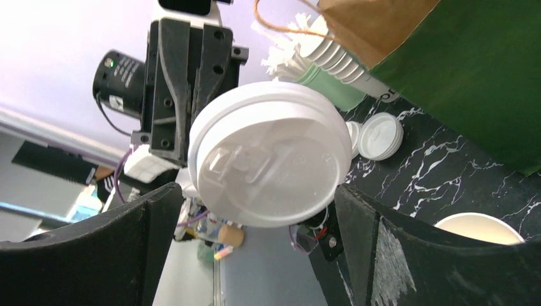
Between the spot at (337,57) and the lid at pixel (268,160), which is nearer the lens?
the lid at pixel (268,160)
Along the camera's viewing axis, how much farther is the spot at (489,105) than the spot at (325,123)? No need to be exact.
12 centimeters
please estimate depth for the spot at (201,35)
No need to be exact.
21 centimeters
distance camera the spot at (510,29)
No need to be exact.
20 centimeters
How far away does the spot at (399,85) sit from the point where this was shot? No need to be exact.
23 centimeters
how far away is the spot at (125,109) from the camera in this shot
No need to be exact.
28 centimeters
